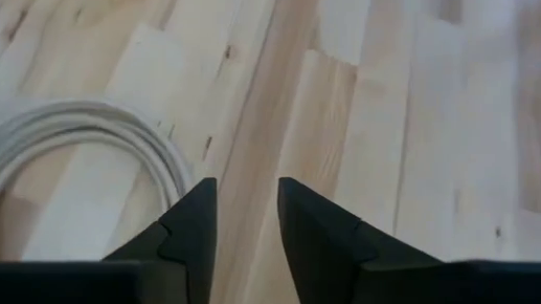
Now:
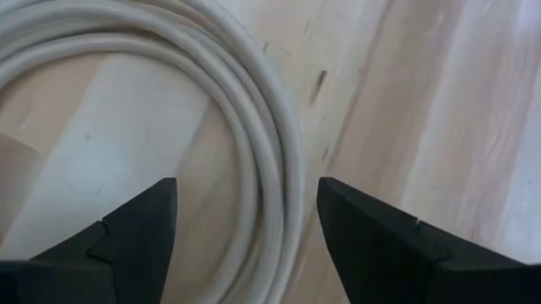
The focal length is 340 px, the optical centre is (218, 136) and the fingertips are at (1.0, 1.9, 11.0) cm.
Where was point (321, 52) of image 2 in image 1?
[208, 126]
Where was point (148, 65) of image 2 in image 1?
[102, 147]
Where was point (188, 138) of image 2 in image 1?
[129, 189]
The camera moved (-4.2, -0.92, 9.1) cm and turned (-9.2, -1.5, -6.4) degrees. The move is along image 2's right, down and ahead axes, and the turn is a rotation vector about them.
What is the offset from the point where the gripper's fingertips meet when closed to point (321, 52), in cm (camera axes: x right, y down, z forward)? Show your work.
Match in image 1: (208, 126)
Lens distortion: small
With the camera's turn undone = (208, 126) rotated by (9.2, 1.5, 6.4) degrees = (221, 70)
Parallax in x = 221 - 321 = -100 px
Pixels from centre = 221 - 218 = 3 px
Depth = (focal length * move right - pixels from centre * move ahead) / parallax = (340 * (-4.2) - 3 * 9.1) / (-100) = (-1428 - 27.3) / (-100) = -1455.3 / (-100) = 14.6 cm
Right of the camera = (x - centre x) * depth / focal length = (321 - 218) * 14.6 / 340 = 4.4 cm
Down from the camera = (y - centre y) * depth / focal length = (52 - 136) * 14.6 / 340 = -3.6 cm
Offset = (right, down, depth) - fingertips = (4.4, -3.6, 14.6) - (1.0, 1.9, 11.0) = (3.4, -5.5, 3.6) cm
Between the fingers? no
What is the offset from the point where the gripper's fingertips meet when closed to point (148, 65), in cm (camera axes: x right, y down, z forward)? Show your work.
Match in image 1: (102, 147)
Lens distortion: small
With the camera's turn undone = (102, 147) rotated by (9.2, 1.5, 6.4) degrees = (113, 80)
Parallax in x = 113 - 148 = -35 px
Pixels from centre = 113 - 218 = -105 px
Depth = (focal length * move right - pixels from centre * move ahead) / parallax = (340 * (-4.2) - (-105) * 9.1) / (-35) = (-1428 - (-955.5)) / (-35) = -472.5 / (-35) = 13.5 cm
Right of the camera = (x - centre x) * depth / focal length = (148 - 218) * 13.5 / 340 = -2.8 cm
Down from the camera = (y - centre y) * depth / focal length = (65 - 136) * 13.5 / 340 = -2.8 cm
Offset = (right, down, depth) - fingertips = (-2.8, -2.8, 13.5) - (1.0, 1.9, 11.0) = (-3.8, -4.7, 2.5) cm
Between the fingers? no
